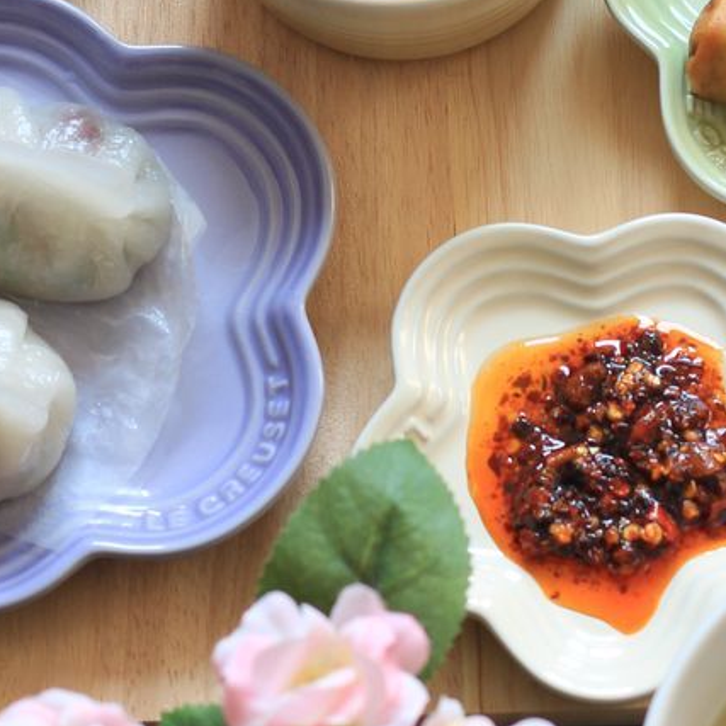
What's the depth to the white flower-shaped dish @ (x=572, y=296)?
25.0 inches
